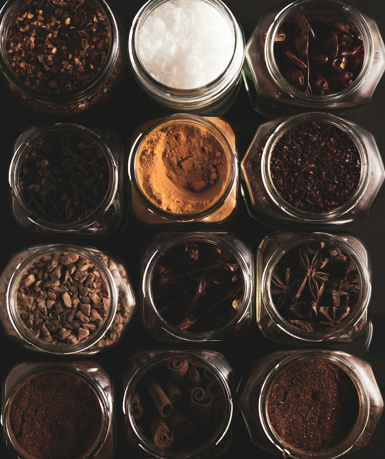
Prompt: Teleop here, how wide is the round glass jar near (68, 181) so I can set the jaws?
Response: 70mm

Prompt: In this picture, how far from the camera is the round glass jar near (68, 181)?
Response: 400mm

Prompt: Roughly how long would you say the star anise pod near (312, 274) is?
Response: 28mm

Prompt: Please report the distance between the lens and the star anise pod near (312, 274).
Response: 405mm

